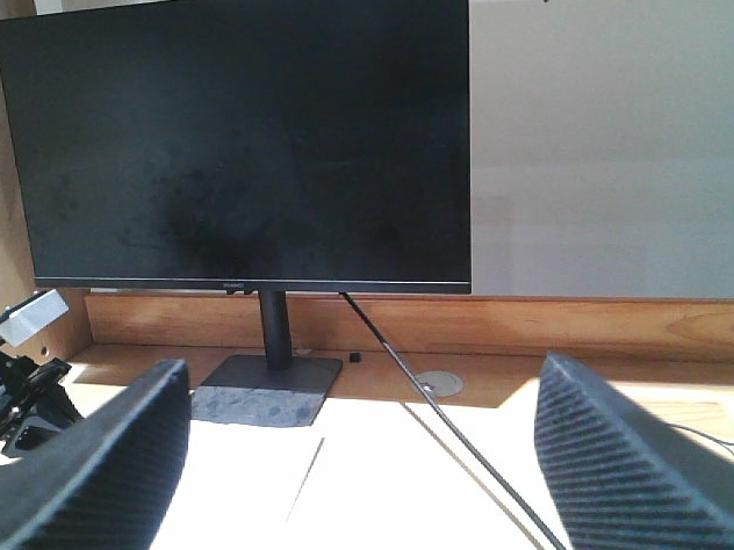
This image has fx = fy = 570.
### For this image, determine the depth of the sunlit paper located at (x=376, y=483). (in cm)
57.0 cm

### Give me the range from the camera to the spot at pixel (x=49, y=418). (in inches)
19.5 in

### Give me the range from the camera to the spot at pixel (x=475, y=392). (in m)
0.725 m

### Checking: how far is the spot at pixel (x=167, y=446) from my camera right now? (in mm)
108 mm

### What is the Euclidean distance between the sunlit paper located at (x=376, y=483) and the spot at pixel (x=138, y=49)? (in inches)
20.3 in

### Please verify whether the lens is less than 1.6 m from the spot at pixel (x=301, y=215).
yes

